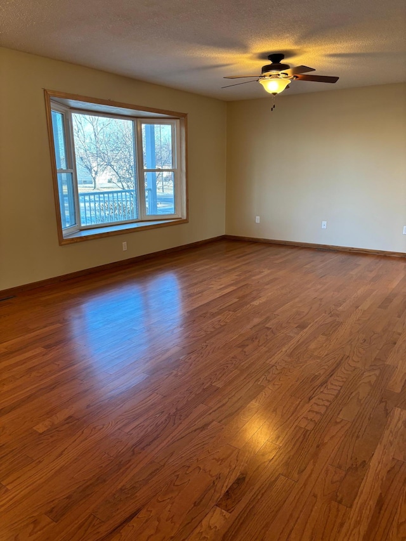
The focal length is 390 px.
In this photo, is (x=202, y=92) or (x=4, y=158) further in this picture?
(x=202, y=92)

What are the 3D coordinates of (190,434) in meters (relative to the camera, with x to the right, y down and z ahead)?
(-0.06, 0.81, 1.91)

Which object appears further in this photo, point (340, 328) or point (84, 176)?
point (84, 176)

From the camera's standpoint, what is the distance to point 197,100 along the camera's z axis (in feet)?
19.7

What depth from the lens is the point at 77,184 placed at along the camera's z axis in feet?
16.3

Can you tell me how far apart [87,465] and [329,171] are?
543 centimetres

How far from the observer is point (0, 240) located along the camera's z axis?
3.82 metres

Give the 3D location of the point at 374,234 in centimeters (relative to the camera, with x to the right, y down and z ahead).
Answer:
(255, -53, 574)

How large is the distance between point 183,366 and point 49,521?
1233 millimetres

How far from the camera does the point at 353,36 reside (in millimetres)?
3275

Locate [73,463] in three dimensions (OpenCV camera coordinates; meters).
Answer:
(-0.58, 0.86, 1.72)

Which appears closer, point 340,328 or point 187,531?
point 187,531

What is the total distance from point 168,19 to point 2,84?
1.78 meters

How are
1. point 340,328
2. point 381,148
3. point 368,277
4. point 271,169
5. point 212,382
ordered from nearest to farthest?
point 212,382 → point 340,328 → point 368,277 → point 381,148 → point 271,169

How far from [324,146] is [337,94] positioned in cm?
73

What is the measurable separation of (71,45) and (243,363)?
3213 mm

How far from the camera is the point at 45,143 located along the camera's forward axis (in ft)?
13.4

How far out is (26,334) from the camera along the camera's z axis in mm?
3068

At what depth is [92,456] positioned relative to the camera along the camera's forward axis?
1758 mm

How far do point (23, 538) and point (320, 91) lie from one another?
6.08m

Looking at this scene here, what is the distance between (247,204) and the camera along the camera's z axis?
6848 millimetres

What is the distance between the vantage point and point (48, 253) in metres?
4.29

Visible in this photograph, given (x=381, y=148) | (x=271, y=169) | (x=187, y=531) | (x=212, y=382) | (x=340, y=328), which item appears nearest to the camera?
(x=187, y=531)
